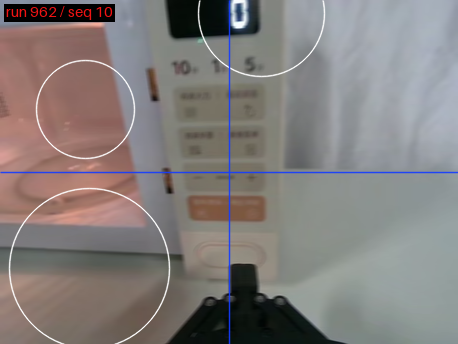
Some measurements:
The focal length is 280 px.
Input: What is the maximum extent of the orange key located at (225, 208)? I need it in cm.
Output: 5.9
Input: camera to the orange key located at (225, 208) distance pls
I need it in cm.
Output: 21.5
